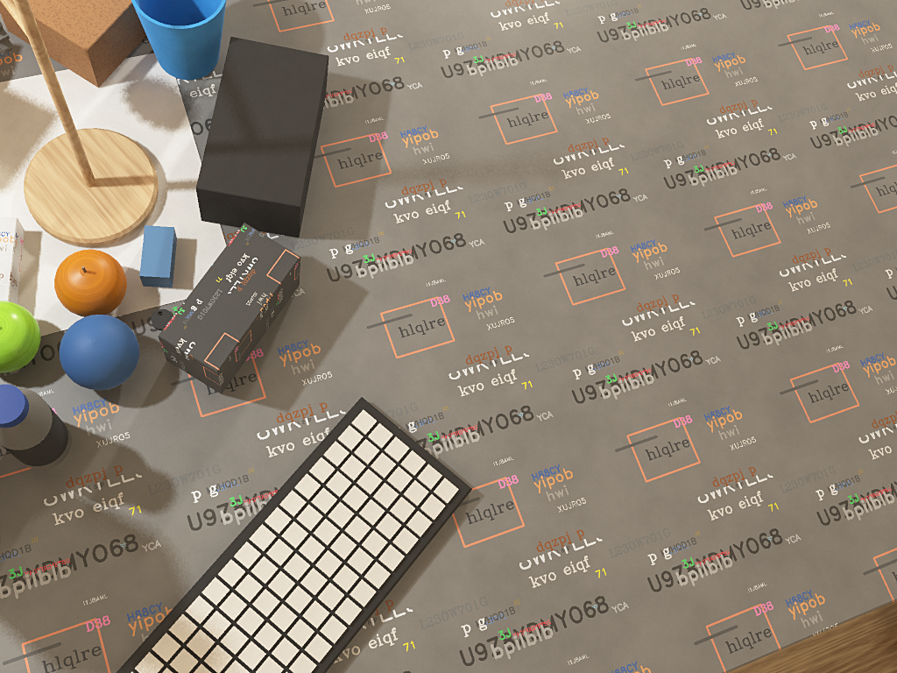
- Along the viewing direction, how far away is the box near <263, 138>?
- 89.6 cm
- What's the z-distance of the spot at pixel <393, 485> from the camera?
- 86.5 cm
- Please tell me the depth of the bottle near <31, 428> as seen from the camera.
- 74.8 cm
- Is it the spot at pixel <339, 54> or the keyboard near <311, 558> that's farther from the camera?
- the spot at pixel <339, 54>
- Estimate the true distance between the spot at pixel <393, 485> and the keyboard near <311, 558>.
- 9.5 cm
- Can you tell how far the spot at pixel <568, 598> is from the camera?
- 87.5 cm
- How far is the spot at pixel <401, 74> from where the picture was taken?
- 102.2 cm
